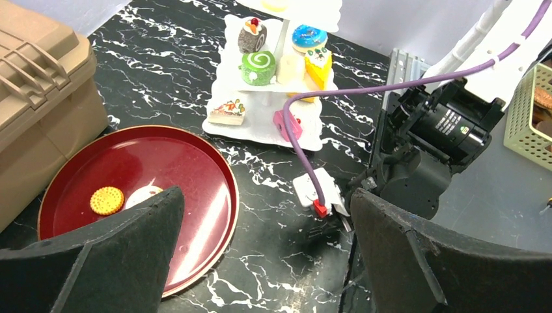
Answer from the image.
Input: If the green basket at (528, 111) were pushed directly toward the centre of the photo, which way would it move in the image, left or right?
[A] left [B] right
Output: [A]
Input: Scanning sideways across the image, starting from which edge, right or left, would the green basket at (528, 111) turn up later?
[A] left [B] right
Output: [A]
